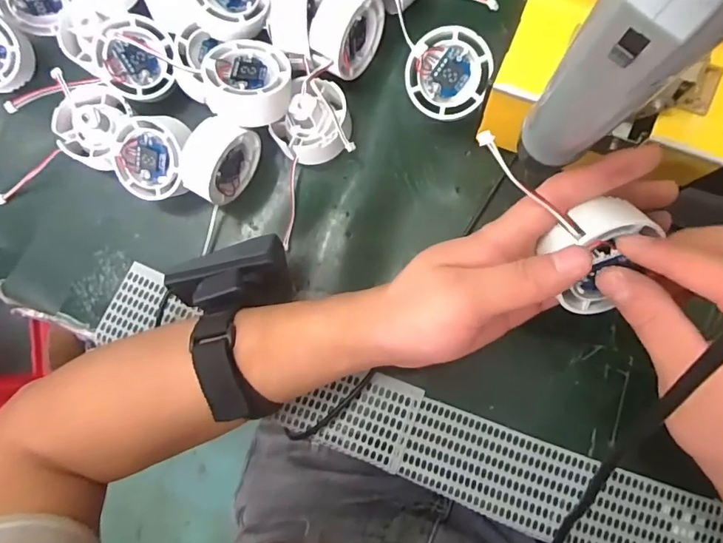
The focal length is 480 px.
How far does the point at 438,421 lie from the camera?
30.8cm

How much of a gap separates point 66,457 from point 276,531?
0.884 ft

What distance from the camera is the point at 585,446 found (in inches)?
11.69

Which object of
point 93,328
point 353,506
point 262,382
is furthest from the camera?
point 353,506

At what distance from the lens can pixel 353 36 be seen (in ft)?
1.02

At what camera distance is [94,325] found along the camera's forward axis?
0.34 metres

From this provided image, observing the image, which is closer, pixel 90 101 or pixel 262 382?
pixel 262 382

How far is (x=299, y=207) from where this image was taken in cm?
33.6

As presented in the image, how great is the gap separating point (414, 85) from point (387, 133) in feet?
0.12

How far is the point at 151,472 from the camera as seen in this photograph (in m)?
1.08

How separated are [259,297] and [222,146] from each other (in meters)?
0.10

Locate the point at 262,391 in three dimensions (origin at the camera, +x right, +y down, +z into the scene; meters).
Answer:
(-0.054, 0.066, 0.262)

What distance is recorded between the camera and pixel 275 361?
0.837ft

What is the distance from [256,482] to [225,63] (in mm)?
417

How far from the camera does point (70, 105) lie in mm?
330

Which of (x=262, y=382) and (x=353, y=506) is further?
(x=353, y=506)

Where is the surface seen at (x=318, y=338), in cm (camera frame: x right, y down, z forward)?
(-2.2, 3.5, 24.7)

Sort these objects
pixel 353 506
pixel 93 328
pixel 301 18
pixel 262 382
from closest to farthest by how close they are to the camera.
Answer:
1. pixel 262 382
2. pixel 301 18
3. pixel 93 328
4. pixel 353 506

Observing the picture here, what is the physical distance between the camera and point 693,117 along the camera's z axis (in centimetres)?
24.0

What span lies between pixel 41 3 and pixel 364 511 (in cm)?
49.4

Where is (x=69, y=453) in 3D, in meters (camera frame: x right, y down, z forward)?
(-0.159, 0.100, 0.261)

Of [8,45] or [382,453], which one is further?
[8,45]
